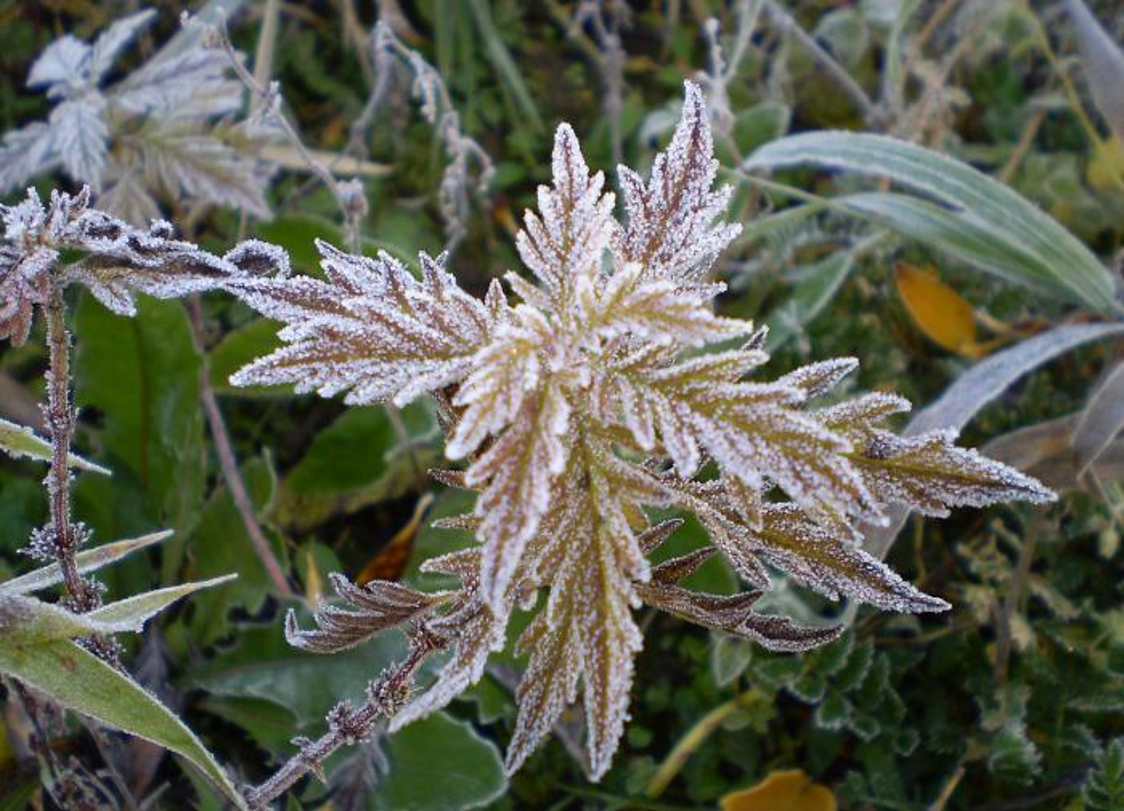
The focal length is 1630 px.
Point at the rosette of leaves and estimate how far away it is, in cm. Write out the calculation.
Location: (609, 437)
Edge pixels: (236, 289), (1039, 501)
Apparent size = √((1039 − 236)² + (501 − 289)²) = 831 px
True size ≈ 12.9 cm
Distance from the camera = focal length × true size ÷ apparent size = 1630 × 12.9 ÷ 831 = 25.3 cm
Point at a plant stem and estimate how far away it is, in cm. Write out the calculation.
Location: (63, 450)
Edge pixels: (57, 286), (76, 607)
Apparent size = √((76 − 57)² + (607 − 286)²) = 322 px
True size ≈ 5.5 cm
Distance from the camera = focal length × true size ÷ apparent size = 1630 × 5.5 ÷ 322 = 27.8 cm
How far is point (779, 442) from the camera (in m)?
0.24
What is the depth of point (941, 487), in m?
0.26
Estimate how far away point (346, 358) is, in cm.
25.1
